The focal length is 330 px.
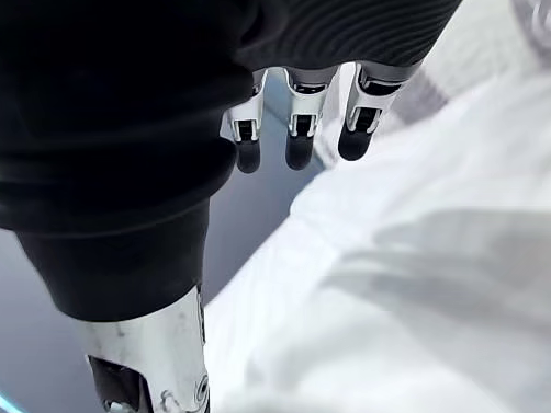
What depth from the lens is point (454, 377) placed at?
0.456 ft

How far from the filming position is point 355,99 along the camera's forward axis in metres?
0.15

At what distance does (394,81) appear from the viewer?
11.5 centimetres

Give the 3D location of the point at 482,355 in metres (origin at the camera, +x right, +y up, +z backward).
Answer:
(0.086, -0.062, -0.138)

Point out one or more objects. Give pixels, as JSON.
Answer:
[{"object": "white duvet", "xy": [459, 322]}]

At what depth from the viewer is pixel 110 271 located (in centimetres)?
6.4

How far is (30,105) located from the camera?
42 millimetres

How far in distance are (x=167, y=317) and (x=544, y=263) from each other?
0.16 meters

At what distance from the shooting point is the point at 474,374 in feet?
0.44

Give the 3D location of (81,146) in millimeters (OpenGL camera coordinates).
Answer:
(-28, 9, -47)

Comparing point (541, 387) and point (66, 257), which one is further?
point (541, 387)

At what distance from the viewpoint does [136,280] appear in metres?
0.07

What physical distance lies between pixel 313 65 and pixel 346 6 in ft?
0.06

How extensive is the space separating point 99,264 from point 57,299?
15 mm

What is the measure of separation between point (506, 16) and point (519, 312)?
22.9 cm

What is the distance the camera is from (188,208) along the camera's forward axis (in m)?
0.06

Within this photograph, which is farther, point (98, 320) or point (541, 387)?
point (541, 387)
